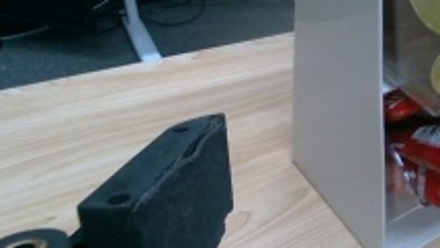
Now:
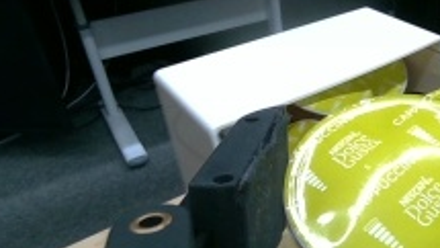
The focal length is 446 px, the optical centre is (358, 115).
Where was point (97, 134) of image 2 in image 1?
[116, 40]
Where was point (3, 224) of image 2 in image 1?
hidden
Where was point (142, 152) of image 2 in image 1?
[158, 60]
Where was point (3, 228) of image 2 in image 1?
hidden
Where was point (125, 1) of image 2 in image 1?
out of view
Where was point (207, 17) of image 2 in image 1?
out of view
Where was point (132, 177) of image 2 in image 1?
hidden
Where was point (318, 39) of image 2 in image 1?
out of view
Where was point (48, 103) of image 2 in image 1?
out of view
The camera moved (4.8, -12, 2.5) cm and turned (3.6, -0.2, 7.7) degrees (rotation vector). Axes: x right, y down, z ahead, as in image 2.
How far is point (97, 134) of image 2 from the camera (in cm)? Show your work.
Match in image 1: (116, 40)
Lens distortion: small
Without the rotation = (116, 40) rotated by (-3.6, 0.2, -7.7) degrees = (114, 101)
Shift in y = 101 - 134 = -33 px
Pixels from centre = 101 - 115 = -14 px
Depth = (focal length · move down - pixels from centre · move ahead) / shift = (446 · (-12) - (-14) · 2.5) / (-33) = (-5352 - (-35)) / (-33) = -5317 / (-33) = 161.1 cm
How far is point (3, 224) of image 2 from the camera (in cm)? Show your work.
Match in image 1: hidden, so can't triangulate
Depth ≈ 125.3 cm
